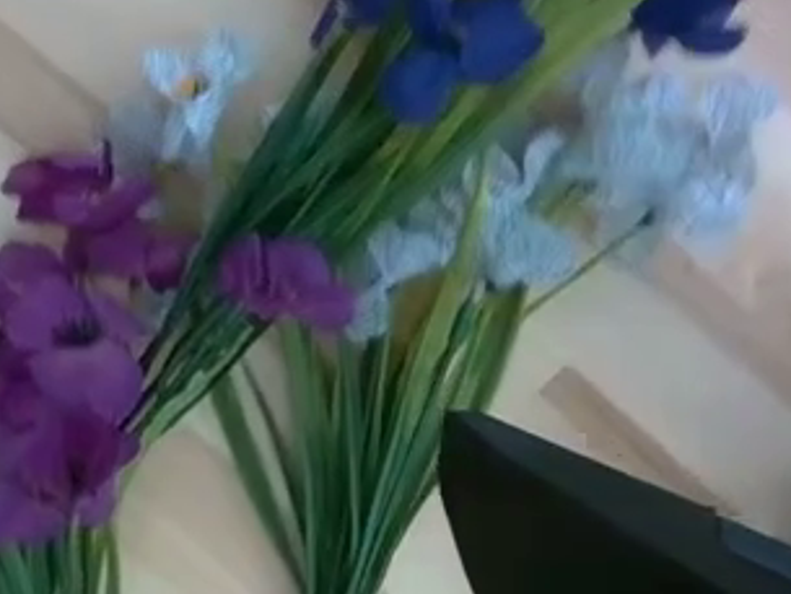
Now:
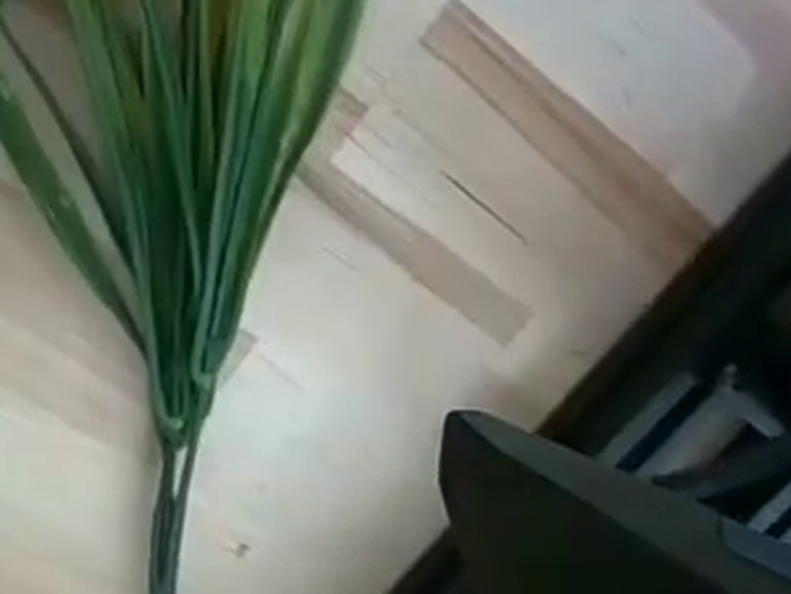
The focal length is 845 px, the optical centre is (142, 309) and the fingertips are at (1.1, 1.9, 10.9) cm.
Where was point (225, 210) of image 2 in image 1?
[381, 504]
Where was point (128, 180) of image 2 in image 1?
[311, 468]
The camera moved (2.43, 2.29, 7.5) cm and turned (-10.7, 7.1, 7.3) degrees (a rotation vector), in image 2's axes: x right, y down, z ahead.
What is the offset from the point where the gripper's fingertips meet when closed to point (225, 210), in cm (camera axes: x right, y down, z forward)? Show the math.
In image 1: (381, 504)
Lens distortion: small
With the camera's turn undone = (381, 504) rotated by (10.7, -7.1, -7.3) degrees = (279, 316)
Parallax in y = 316 - 210 = 106 px
Pixels from centre = 316 - 309 = 7 px
Depth = (focal length × move down - pixels from centre × move ahead) / parallax = (845 × 2.29 - 7 × 7.5) / 106 = (1935.05 - 52.5) / 106 = 1882.55 / 106 = 17.8 cm
Right of the camera = (x - centre x) × depth / focal length = (225 - 142) × 17.8 / 845 = 1.7 cm
Down from the camera = (y - centre y) × depth / focal length = (210 - 309) × 17.8 / 845 = -2.1 cm
From the fingertips = (right, down, depth) - fingertips = (1.7, -2.1, 17.8) - (1.1, 1.9, 10.9) = (0.6, -4.0, 6.9) cm
Would the fingertips close on that exact spot? no
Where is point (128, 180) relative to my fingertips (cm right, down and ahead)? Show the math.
In image 1: (311, 468)
Lens distortion: small
With the camera's turn undone = (311, 468) rotated by (10.7, -7.1, -7.3) degrees = (211, 292)
Parallax in y = 292 - 180 = 112 px
Pixels from centre = 292 - 309 = -17 px
Depth = (focal length × move down - pixels from centre × move ahead) / parallax = (845 × 2.29 - (-17) × 7.5) / 112 = (1935.05 - (-127.5)) / 112 = 2062.55 / 112 = 18.4 cm
Right of the camera = (x - centre x) × depth / focal length = (128 - 142) × 18.4 / 845 = -0.3 cm
Down from the camera = (y - centre y) × depth / focal length = (180 - 309) × 18.4 / 845 = -2.8 cm
From the fingertips = (right, down, depth) - fingertips = (-0.3, -2.8, 18.4) - (1.1, 1.9, 10.9) = (-1.4, -4.7, 7.5) cm
Would the fingertips close on that exact spot? no
